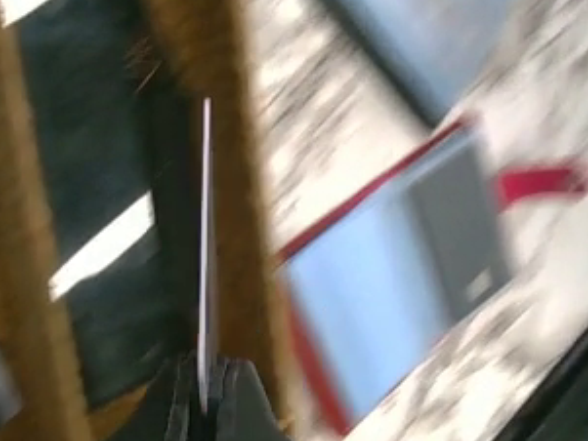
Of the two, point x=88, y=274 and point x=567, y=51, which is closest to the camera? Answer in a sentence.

Of point x=567, y=51 and point x=88, y=274, the one nearer the lens is point x=88, y=274.

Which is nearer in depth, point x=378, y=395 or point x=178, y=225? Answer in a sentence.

Checking point x=378, y=395 against point x=178, y=225, the one with less depth is point x=178, y=225.

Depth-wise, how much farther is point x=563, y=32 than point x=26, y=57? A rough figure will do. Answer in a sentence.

Along the depth axis, point x=563, y=32 lies beyond point x=26, y=57 by 20 centimetres.

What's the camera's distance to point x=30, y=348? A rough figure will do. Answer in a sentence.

In camera coordinates, point x=30, y=348 has a depth of 26 centimetres.

